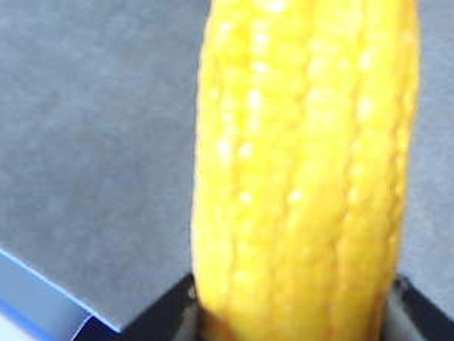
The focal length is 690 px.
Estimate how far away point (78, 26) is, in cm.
41.5
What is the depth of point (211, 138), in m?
0.12
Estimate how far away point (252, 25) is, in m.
0.11
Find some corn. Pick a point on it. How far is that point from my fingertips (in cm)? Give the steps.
Where the fingertips would meet: pixel (300, 289), depth ≈ 13.4 cm
Corn: pixel (308, 89), depth ≈ 11.0 cm
Ahead = object depth - fingertip depth = 11.0 - 13.4 = -2.4 cm
Right of the fingertips ≈ 0.1 cm
Down from the fingertips ≈ -3.7 cm
Straight-line distance = sqrt(ahead^2 + right^2 + down^2) = sqrt((-2.4)^2 + 0.1^2 + (-3.7)^2) = 4.4 cm
